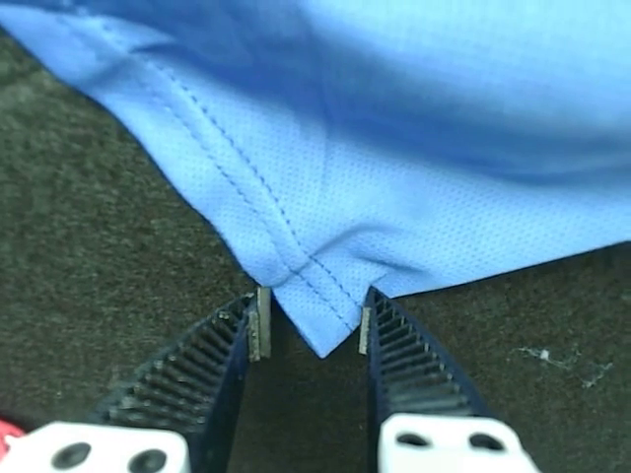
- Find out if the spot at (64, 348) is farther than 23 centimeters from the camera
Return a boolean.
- False
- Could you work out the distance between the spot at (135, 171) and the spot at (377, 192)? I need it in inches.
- They're about 2.4 inches apart.
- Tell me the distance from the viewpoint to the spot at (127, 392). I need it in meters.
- The depth is 0.087 meters.
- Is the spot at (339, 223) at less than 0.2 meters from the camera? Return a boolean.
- True
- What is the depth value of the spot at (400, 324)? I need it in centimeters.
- About 10.7 centimeters.
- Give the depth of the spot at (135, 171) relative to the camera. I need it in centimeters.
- Around 11.3 centimeters.
